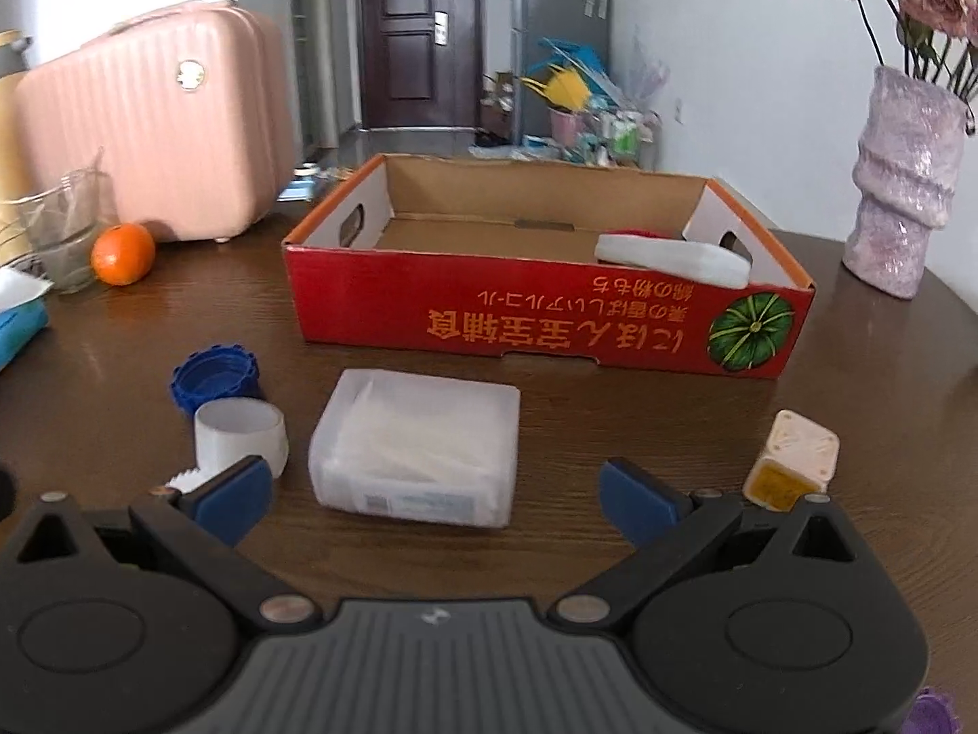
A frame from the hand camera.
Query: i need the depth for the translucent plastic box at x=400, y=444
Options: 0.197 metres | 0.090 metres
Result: 0.197 metres
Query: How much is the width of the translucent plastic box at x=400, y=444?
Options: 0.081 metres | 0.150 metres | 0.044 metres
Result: 0.081 metres
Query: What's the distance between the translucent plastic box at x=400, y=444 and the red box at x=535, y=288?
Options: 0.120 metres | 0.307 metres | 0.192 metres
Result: 0.120 metres
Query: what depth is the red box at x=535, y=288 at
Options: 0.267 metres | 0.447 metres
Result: 0.267 metres
